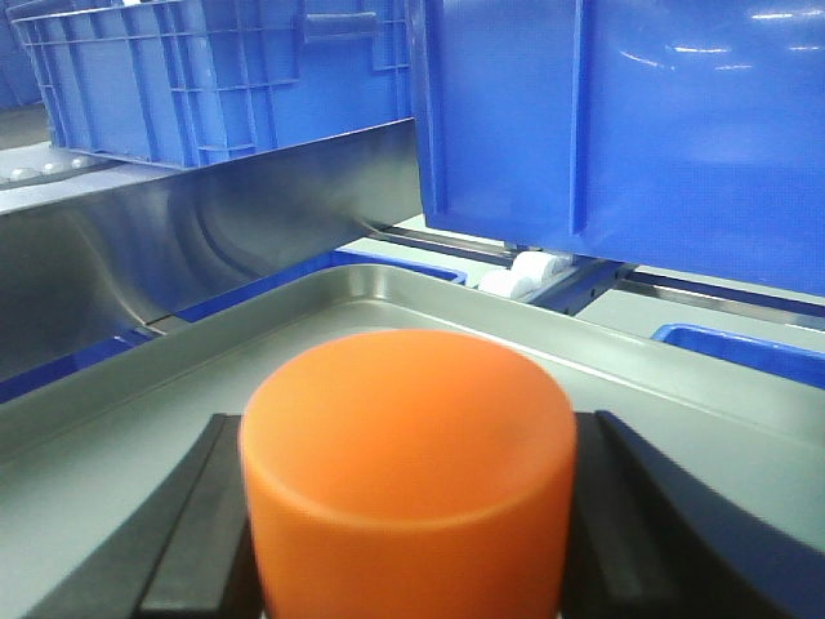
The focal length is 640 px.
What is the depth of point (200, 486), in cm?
8.9
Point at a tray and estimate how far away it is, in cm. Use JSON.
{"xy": [93, 439], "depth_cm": 24.3}
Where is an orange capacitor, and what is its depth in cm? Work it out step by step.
Position in the image: (407, 457)
Opposite edges: (245, 474), (572, 474)
Apparent span = 572 - 245 = 327 px
Actual span ≈ 4.0 cm
Depth = focal length × actual span / apparent span = 640 × 4.0 / 327 = 7.8 cm
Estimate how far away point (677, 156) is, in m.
0.346
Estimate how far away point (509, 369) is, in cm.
9.2
